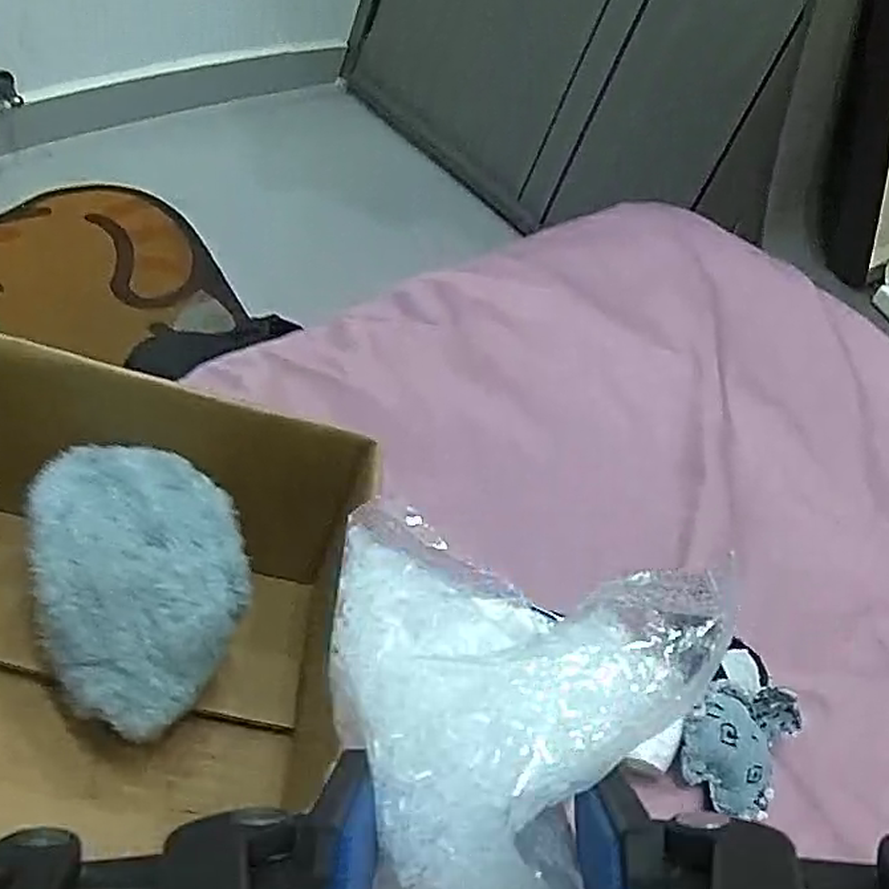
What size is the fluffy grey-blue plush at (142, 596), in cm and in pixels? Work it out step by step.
Physical span: about 9.9 cm
Endpoints: (124, 446), (160, 736)
Span in the image = sqrt((160 - 124)^2 + (736 - 446)^2) = 292 px
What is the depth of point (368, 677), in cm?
14.1
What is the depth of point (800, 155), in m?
0.759
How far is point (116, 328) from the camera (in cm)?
109.4
